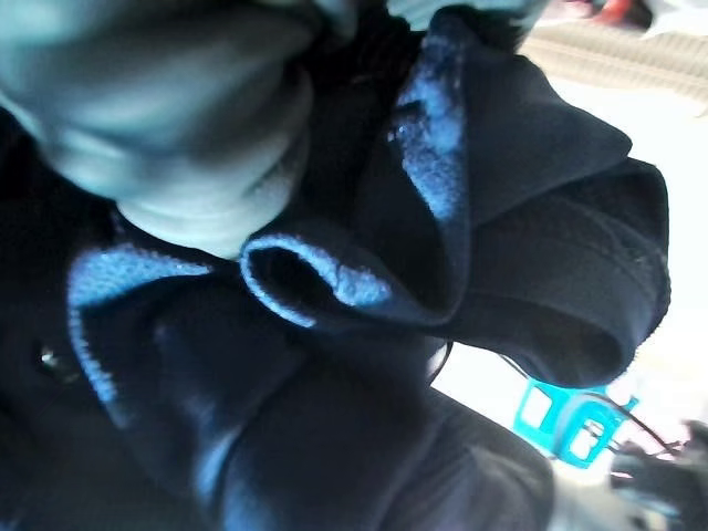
From where this photo was taken, how far away is point [665, 266]?
A) 1.5in
B) 3.3in
-> B
Tell me the distance between point [443, 51] and point [138, 85].
A) 5.8in
B) 9.3in
C) 3.7in
D) 2.3in
-> D
Give me the range from the camera to point [138, 85].
A) 2.0in
B) 0.9in
-> A
Please report the distance between the lens and point [443, 51].
A) 6.1in
B) 2.9in
-> B
